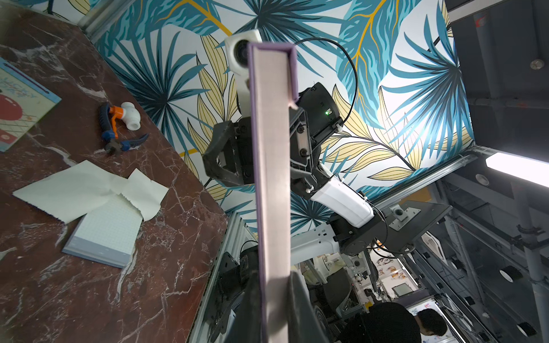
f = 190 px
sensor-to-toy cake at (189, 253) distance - Not visible
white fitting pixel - (131, 116)
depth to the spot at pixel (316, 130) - 28.1 centimeters
